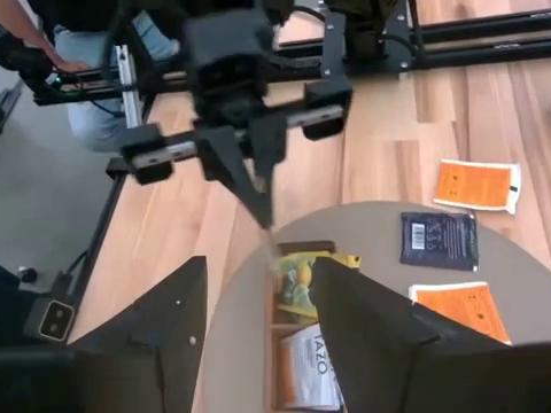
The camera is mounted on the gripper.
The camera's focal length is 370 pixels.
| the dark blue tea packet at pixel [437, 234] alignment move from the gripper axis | 22 centimeters to the right, 12 centimeters down. |
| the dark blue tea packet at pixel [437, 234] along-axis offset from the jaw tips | 28 centimeters. |
